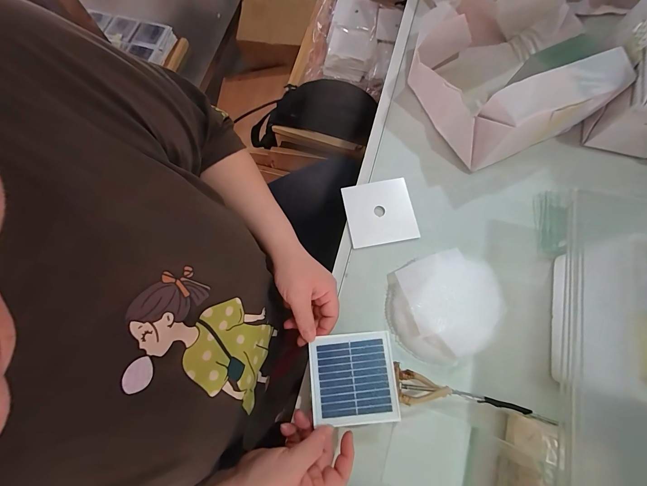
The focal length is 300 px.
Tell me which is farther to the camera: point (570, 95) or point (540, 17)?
point (540, 17)

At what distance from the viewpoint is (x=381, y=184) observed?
0.46 m

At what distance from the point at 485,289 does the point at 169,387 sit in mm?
357

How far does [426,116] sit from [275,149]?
0.43 m

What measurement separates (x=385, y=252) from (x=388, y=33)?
648mm

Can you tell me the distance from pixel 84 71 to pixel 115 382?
0.680 ft

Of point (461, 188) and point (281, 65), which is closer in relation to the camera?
point (461, 188)

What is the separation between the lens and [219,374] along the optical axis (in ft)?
0.88

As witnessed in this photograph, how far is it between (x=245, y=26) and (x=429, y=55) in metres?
0.92

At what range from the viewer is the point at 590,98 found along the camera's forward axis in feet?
1.26

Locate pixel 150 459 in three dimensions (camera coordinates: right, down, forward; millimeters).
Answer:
(-123, 154, 215)

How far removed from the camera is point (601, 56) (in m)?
0.39

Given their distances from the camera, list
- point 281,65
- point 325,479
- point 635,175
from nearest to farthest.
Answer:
point 325,479
point 635,175
point 281,65

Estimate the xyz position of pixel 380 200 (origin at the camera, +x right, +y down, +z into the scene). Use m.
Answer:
(0.085, -0.063, 0.448)

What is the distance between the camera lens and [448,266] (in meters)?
0.38

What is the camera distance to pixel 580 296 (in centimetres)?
34.4

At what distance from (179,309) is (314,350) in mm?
169

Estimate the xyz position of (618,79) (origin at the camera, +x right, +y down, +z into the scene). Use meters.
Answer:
(0.390, -0.216, 0.397)

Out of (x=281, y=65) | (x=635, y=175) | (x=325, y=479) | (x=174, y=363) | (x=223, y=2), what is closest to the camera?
(x=174, y=363)

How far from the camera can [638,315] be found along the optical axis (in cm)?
30.4

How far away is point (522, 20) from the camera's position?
18.70 inches

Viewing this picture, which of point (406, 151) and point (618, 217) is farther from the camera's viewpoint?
point (406, 151)

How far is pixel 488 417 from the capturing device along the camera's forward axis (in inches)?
14.43
